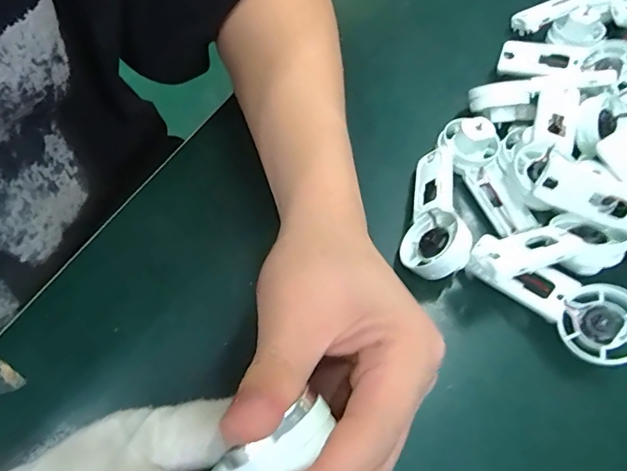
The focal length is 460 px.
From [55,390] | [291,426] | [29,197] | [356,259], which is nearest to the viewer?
[291,426]

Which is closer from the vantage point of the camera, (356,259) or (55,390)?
(356,259)

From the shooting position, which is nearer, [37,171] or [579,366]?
[579,366]

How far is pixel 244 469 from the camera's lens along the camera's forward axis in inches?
5.94

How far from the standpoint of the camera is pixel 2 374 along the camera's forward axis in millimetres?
241

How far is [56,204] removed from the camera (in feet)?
1.025

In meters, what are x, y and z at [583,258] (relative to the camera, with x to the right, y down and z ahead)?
(0.149, 0.013, 0.268)

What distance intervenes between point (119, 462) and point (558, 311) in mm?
224

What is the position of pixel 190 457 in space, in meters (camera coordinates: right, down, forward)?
(-0.042, 0.076, 0.154)

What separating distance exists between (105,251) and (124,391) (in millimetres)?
90

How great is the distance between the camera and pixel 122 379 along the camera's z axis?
23.7 centimetres

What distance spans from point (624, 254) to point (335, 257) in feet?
0.586

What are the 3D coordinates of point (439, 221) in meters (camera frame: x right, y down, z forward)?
(0.074, -0.008, 0.279)

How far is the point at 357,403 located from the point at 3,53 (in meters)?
0.234

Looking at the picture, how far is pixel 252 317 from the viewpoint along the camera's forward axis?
264 mm

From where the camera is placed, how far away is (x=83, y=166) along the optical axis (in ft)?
1.088

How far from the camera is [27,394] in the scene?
0.776ft

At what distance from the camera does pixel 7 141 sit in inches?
10.97

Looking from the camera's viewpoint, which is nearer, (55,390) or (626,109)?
(55,390)

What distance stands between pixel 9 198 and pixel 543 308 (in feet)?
1.065

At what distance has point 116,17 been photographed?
0.270 m

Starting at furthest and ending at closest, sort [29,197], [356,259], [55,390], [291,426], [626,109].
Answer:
[626,109]
[29,197]
[55,390]
[356,259]
[291,426]

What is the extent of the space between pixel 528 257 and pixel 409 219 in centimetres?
7.1
